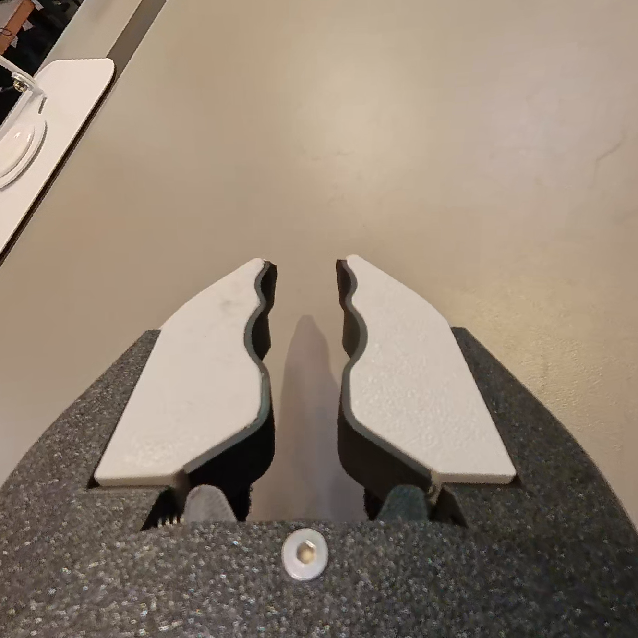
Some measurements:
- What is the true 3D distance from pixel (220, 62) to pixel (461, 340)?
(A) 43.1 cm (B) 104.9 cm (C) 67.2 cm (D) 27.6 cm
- (D) 27.6 cm
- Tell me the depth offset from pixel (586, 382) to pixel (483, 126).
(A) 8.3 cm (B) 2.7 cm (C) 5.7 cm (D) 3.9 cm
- (D) 3.9 cm
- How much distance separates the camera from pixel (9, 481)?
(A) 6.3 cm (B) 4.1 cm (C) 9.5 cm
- (A) 6.3 cm
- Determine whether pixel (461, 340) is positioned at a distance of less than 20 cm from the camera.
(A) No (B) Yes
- (B) Yes
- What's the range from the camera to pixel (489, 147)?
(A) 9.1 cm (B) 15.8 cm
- (B) 15.8 cm
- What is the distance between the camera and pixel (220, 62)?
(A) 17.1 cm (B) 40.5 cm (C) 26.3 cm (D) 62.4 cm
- (C) 26.3 cm
